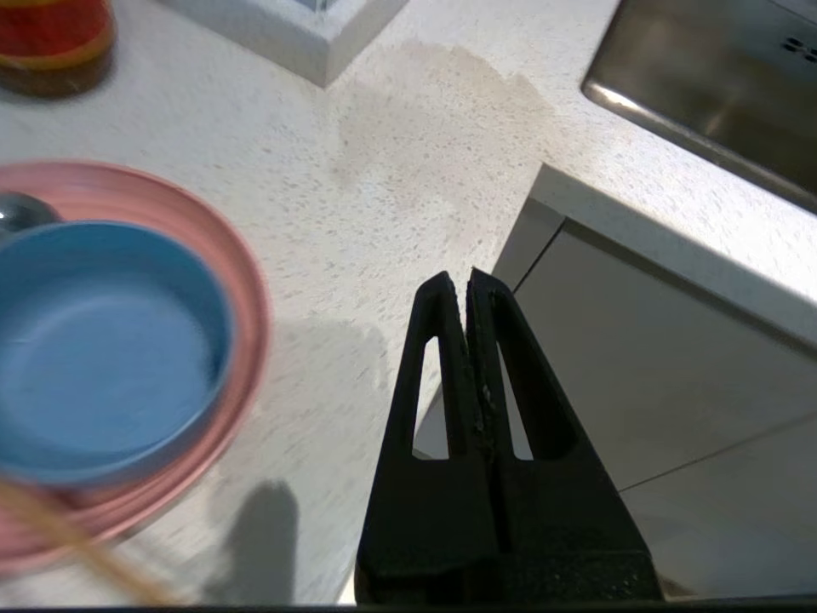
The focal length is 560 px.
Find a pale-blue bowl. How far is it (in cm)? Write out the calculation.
Pixel: (76, 350)
Opposite edges: (50, 486), (101, 221)
Size in the image = √((101 − 50)² + (486 − 221)²) = 270 px
Physical size ≈ 11.4 cm
Depth = focal length × physical size / size in the image = 560 × 11.4 / 270 = 23.6 cm
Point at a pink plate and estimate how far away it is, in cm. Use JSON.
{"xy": [114, 507], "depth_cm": 24.3}
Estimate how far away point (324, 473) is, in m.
0.283
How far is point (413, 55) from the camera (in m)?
0.464
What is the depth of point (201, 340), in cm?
28.3
